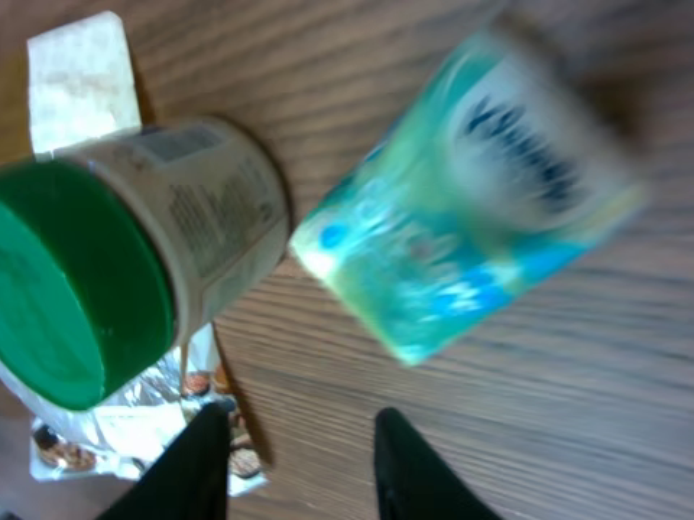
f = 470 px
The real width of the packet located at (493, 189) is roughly 48 millimeters.
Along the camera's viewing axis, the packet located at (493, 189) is 99 millimeters out.
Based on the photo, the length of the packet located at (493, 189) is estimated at 73 millimeters.
